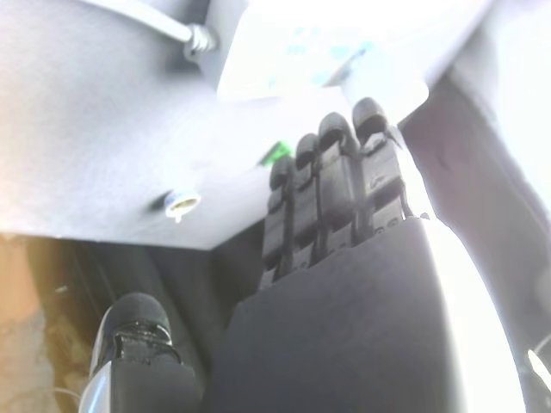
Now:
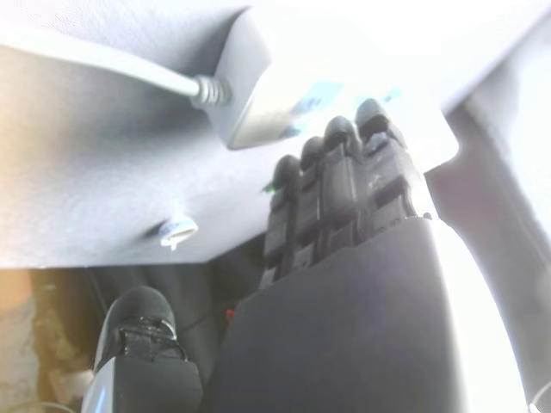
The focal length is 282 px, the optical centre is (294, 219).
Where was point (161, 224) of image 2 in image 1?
[165, 196]
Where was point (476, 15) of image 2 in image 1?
out of view
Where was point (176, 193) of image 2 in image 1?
[176, 159]
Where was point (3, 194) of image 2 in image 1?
[25, 146]
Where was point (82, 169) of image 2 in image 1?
[92, 123]
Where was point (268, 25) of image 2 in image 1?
out of view
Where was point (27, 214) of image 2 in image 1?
[45, 171]
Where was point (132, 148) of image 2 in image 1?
[135, 103]
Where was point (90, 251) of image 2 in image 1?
[101, 222]
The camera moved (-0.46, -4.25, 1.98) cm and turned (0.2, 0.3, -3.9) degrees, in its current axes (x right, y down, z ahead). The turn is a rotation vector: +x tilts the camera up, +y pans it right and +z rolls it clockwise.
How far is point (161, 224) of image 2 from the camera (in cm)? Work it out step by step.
In image 1: (165, 196)
Lens distortion: small
Corrected for the turn = (165, 196) rotated by (-0.2, -0.3, 3.9) degrees = (165, 188)
Parallax in y = 188 - 224 = -36 px
Pixels from centre = 188 - 219 = -31 px
Depth = (focal length * move down - pixels from centre * move ahead) / parallax = (282 * (-4.25) - (-31) * 1.98) / (-36) = (-1198.5 - (-61.38)) / (-36) = -1137.12 / (-36) = 31.6 cm
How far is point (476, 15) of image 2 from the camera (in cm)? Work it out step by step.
In image 1: out of view, so can't triangulate
Depth by eye ≈ 23.6 cm
